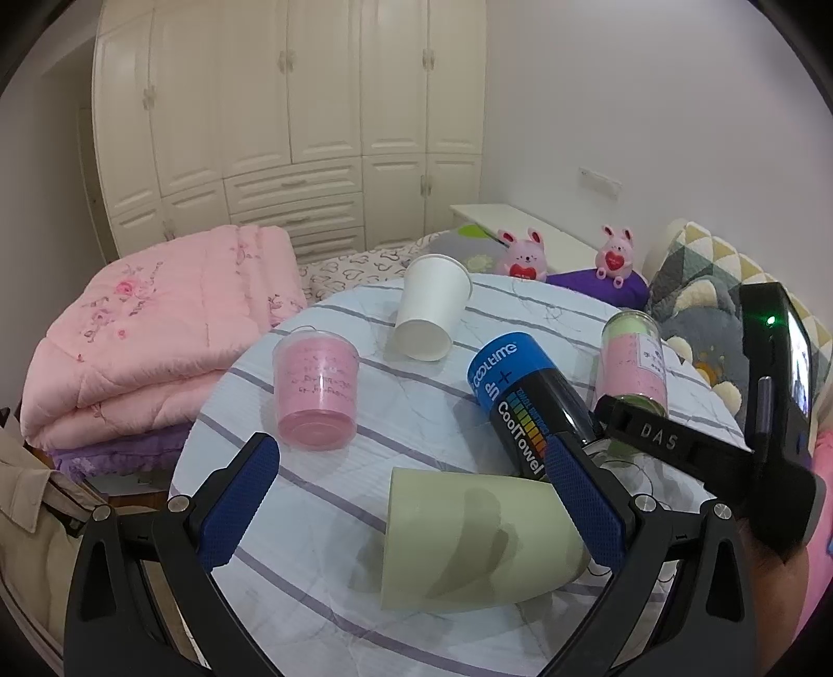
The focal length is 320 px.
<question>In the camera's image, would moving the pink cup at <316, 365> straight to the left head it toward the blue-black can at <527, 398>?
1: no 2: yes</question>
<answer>1: no</answer>
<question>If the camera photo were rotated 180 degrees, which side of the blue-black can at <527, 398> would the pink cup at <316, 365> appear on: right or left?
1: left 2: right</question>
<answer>2: right</answer>
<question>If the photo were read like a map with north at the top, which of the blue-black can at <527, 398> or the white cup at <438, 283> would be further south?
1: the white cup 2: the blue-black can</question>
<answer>2: the blue-black can</answer>
